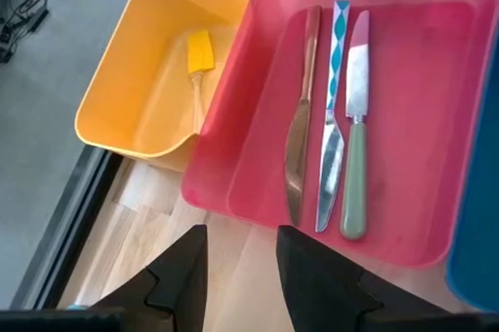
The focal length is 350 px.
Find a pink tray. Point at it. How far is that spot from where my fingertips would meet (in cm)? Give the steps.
Where the fingertips would meet: pixel (243, 239), depth ≈ 11.0 cm
Pink tray: pixel (435, 19), depth ≈ 29.9 cm
Forward = object depth − fingertip depth = 29.9 − 11.0 = 18.9 cm
Right of the fingertips ≈ 18.6 cm
Down from the fingertips ≈ -15.9 cm
Distance = √(forward² + right² + down²) = √(18.9² + 18.6² + (-15.9)²) = 30.9 cm
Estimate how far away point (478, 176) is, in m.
0.248
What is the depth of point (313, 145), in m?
0.309
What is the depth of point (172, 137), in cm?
38.5
